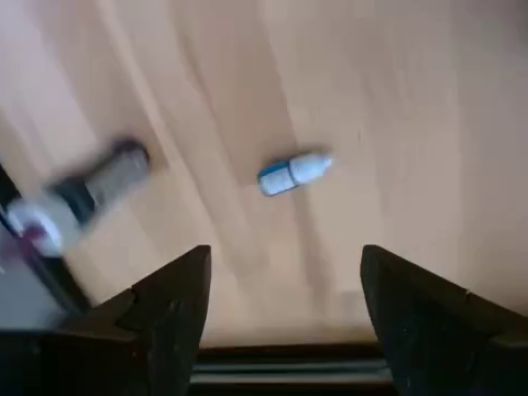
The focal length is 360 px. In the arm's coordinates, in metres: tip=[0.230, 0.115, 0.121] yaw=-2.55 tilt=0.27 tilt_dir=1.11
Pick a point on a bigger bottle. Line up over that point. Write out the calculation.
Bigger bottle: pixel (81, 200)
Going straight down, the gripper lands at: (321, 137)
Error right in the image ~ -0.121 m
Error up in the image ~ -0.021 m
Image right, in the arm's axes = (cos(yaw), sin(yaw)) = (cos(-2.55), sin(-2.55)) = (-0.830, -0.558)
Image up, in the arm's axes = (-sin(yaw), cos(yaw)) = (0.558, -0.830)
Move = error right * image right + error up * image up = -0.121 * (-0.830, -0.558) + (-0.021) * (0.558, -0.830) = (0.089, 0.085) m
New position = tip + move = (0.230, 0.115) + (0.089, 0.085) = (0.319, 0.200) m
Length of the move = sqrt(0.089**2 + 0.085**2) = 0.123 m
Lined up already (within 0.02 m)? 0.123 >= 0.02, so no
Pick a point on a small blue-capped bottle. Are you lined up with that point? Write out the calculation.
Small blue-capped bottle: pixel (295, 173)
Going straight down, the gripper lands at: (321, 137)
Error right in the image ~ -0.014 m
Error up in the image ~ -0.019 m
Image right, in the arm's axes = (cos(yaw), sin(yaw)) = (cos(-2.55), sin(-2.55)) = (-0.830, -0.558)
Image up, in the arm's axes = (-sin(yaw), cos(yaw)) = (0.558, -0.830)
Move = error right * image right + error up * image up = -0.014 * (-0.830, -0.558) + (-0.019) * (0.558, -0.830) = (0.001, 0.024) m
New position = tip + move = (0.230, 0.115) + (0.001, 0.024) = (0.231, 0.139) m
Length of the move = sqrt(0.001**2 + 0.024**2) = 0.024 m
Lined up (within 0.02 m)? 0.024 >= 0.02, so no
